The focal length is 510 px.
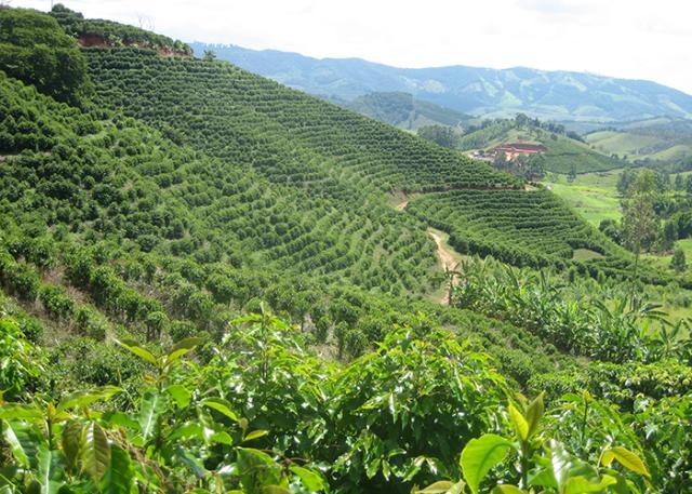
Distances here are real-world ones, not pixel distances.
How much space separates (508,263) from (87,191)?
4117 centimetres

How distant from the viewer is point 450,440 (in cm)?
394

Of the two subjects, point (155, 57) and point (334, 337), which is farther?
point (155, 57)

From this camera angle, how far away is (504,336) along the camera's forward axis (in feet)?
106

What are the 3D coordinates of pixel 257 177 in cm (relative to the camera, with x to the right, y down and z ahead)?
(-896, -704, 5138)

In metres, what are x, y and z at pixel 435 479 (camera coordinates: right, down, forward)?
(0.61, 1.59, 3.45)

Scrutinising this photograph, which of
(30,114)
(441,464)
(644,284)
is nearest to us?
(441,464)

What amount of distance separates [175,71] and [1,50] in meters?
25.0

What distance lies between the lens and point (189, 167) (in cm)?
4447

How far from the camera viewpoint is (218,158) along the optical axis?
174ft

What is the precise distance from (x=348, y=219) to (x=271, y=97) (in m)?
30.9

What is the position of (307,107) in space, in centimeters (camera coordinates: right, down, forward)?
(-579, -2104, 7619)

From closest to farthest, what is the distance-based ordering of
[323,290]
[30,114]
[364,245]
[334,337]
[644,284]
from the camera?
[334,337], [323,290], [30,114], [364,245], [644,284]

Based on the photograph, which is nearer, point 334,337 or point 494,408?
point 494,408

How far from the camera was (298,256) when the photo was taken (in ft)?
135

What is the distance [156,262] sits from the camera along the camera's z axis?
81.6ft

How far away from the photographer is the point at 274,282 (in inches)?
1074

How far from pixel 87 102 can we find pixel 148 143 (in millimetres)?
7887

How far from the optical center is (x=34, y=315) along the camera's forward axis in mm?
15750

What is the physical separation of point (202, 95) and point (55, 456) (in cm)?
6715

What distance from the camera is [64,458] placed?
6.20 ft

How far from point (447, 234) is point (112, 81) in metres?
41.9
